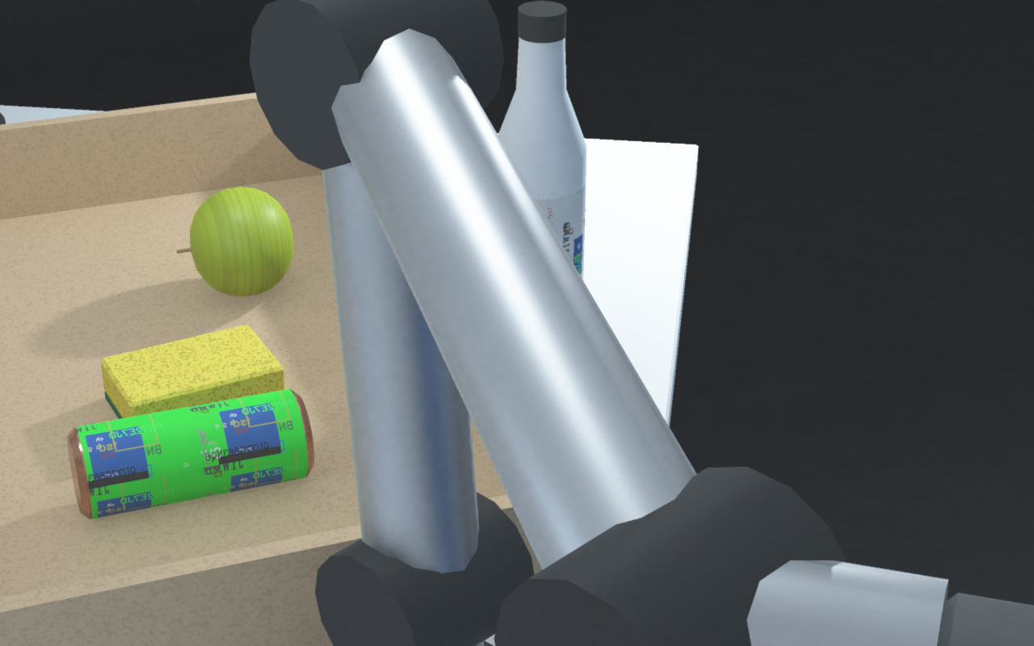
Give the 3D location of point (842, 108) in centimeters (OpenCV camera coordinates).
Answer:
(65.0, -42.9, 363.8)

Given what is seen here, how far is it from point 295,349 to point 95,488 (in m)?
0.232

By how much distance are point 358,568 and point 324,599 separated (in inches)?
1.57

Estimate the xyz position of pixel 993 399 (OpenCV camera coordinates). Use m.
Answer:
(0.696, 0.112, 2.657)

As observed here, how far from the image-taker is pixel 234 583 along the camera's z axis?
34.95 inches

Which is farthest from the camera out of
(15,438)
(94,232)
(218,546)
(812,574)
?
(94,232)

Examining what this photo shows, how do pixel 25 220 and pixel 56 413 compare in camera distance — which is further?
pixel 25 220

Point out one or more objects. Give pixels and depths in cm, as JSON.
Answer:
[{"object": "sponge", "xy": [191, 372], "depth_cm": 112.7}]

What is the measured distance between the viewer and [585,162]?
45.98 inches

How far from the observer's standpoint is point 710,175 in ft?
10.983

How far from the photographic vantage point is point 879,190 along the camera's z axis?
3.296 metres

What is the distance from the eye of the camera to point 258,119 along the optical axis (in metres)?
1.419

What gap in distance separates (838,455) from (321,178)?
4.147ft

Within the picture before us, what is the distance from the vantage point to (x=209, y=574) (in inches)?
34.65

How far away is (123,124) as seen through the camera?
1383mm

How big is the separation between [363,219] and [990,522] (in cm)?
180.9

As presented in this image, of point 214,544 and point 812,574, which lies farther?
point 214,544

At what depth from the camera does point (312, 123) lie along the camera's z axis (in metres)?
0.714
